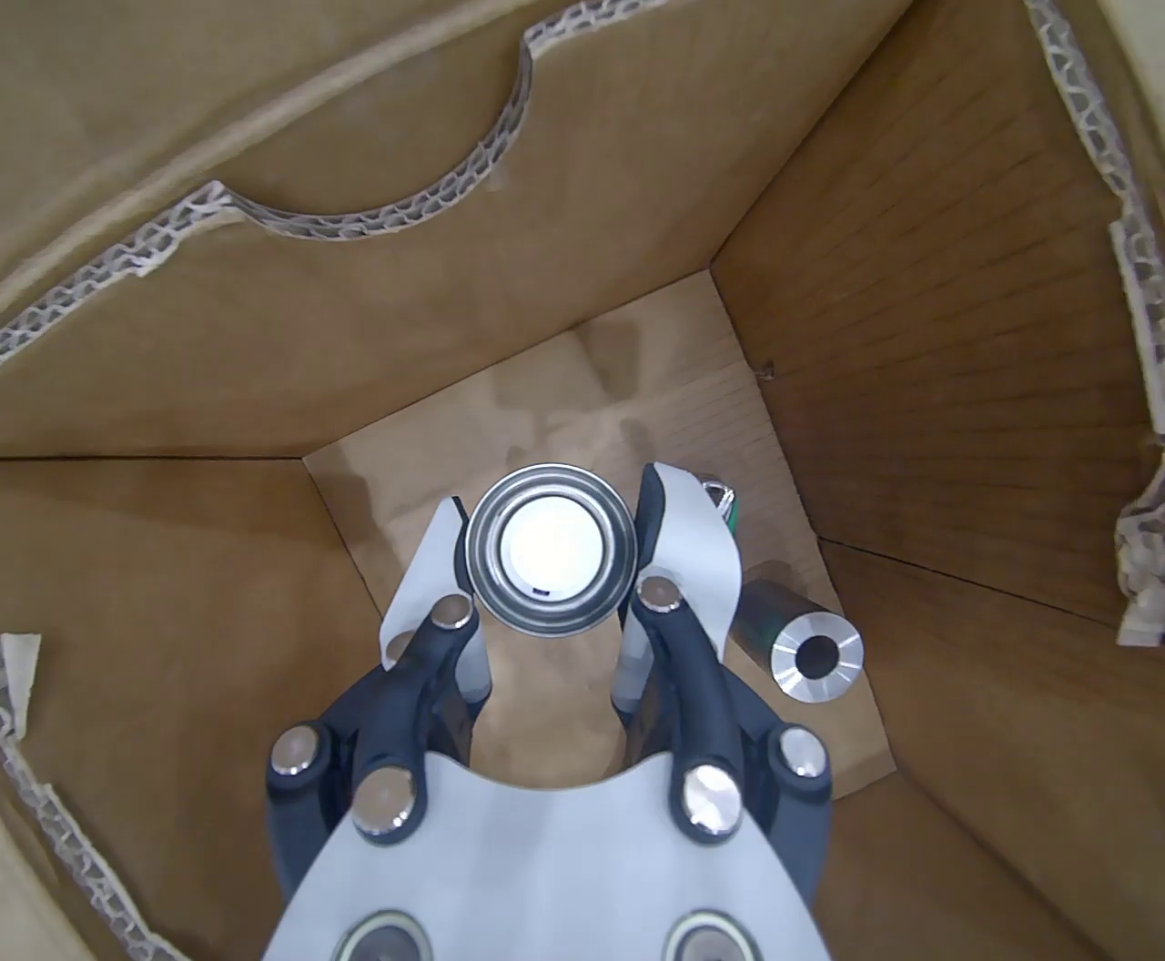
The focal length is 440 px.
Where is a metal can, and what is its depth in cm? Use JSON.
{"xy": [552, 531], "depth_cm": 10.1}
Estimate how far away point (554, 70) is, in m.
0.06
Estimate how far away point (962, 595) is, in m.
0.14
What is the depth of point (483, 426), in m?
0.21
